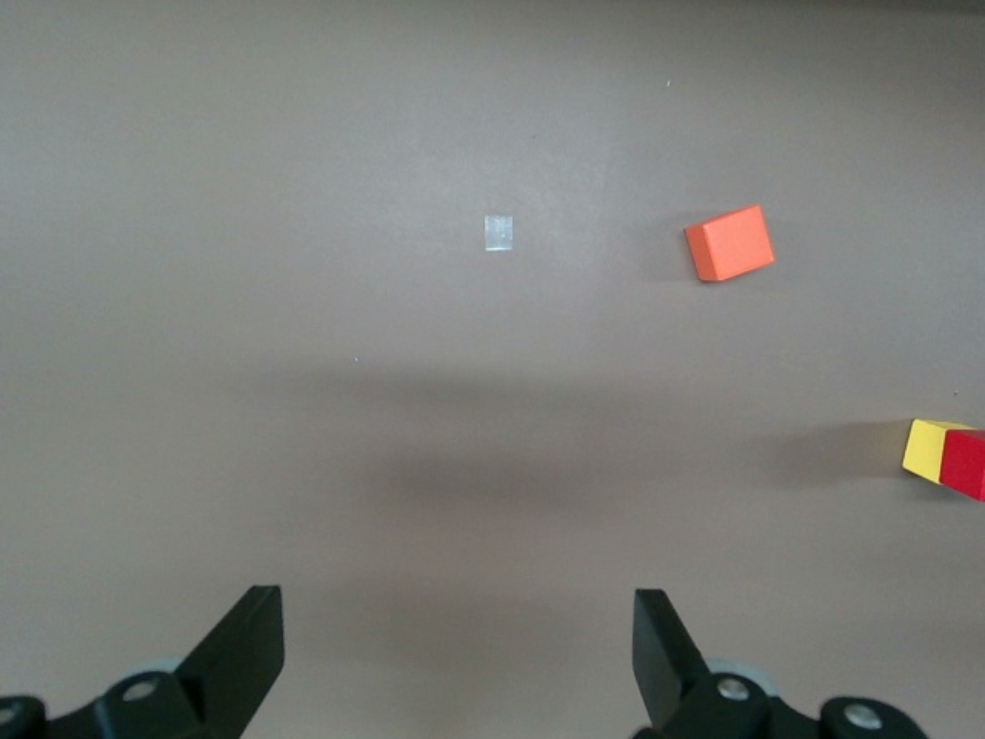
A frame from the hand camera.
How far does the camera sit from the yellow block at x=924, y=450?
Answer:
around 54.5 cm
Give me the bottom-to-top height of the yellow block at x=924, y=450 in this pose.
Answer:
around 4.2 cm
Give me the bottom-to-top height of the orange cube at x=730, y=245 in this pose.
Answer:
around 4.8 cm
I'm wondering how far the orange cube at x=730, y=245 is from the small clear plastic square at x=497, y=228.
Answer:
around 19.8 cm
